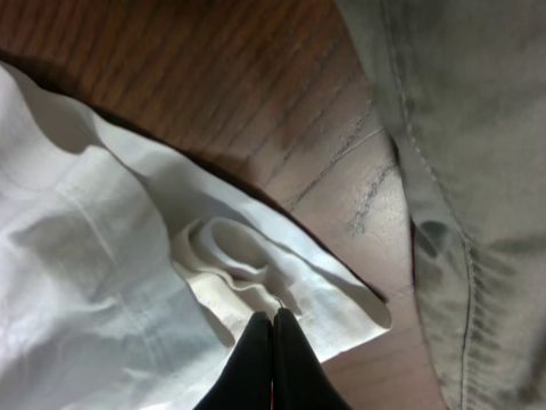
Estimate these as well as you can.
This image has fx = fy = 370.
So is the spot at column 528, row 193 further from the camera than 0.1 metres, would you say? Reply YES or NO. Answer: NO
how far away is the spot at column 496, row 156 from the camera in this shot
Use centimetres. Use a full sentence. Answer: From where the picture was taken, the spot at column 496, row 156 is about 7.7 centimetres away.
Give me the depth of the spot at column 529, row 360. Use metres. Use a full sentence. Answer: The distance from the camera to the spot at column 529, row 360 is 0.121 metres.
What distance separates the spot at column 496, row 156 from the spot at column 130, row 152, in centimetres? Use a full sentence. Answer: Between the spot at column 496, row 156 and the spot at column 130, row 152, the distance is 10.6 centimetres.
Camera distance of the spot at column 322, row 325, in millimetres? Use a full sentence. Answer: The depth of the spot at column 322, row 325 is 156 millimetres.
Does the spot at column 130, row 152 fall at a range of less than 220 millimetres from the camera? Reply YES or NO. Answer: YES
